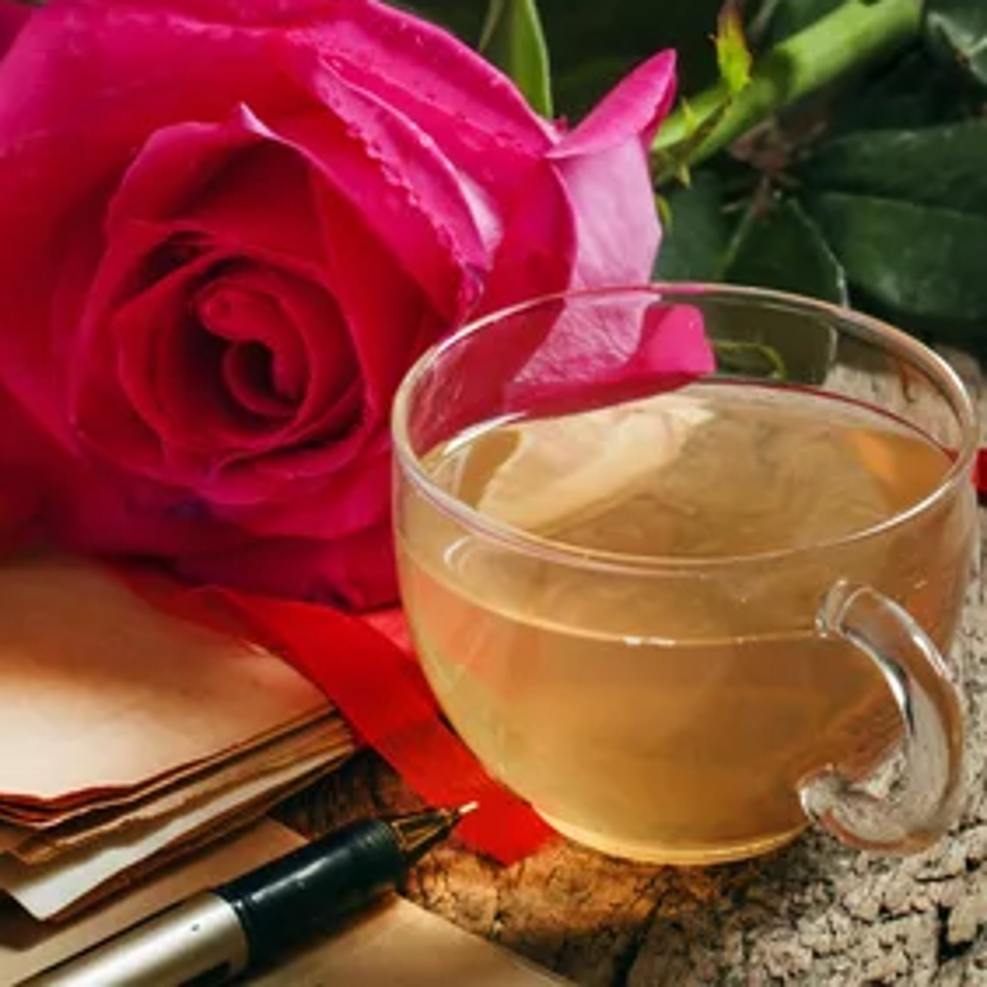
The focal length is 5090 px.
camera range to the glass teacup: 63.7 cm
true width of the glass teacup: 8.9 cm
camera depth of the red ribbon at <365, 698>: 69.7 cm
